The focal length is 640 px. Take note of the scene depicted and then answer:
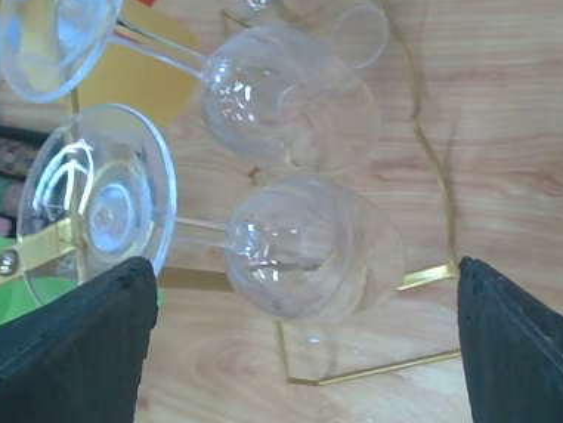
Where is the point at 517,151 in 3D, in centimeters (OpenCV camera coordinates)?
(17.8, -4.5, 46.5)

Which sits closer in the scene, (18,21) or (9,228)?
(18,21)

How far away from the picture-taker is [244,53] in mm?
282

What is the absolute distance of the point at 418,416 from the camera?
47.7 cm

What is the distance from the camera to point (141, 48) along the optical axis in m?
0.242

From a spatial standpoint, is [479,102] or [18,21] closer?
[18,21]

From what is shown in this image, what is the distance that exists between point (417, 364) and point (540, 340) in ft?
1.349

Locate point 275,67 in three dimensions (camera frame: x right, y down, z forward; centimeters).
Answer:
(-0.2, -6.6, 28.9)

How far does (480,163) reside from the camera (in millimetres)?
479

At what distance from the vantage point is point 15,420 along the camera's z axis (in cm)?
8.8

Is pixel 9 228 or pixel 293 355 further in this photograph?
pixel 9 228

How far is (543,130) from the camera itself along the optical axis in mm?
457

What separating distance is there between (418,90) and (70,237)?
37.3 cm

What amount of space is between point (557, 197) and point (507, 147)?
0.176 ft

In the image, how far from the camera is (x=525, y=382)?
0.090 meters

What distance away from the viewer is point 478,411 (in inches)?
4.76

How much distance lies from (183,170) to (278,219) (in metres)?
0.383
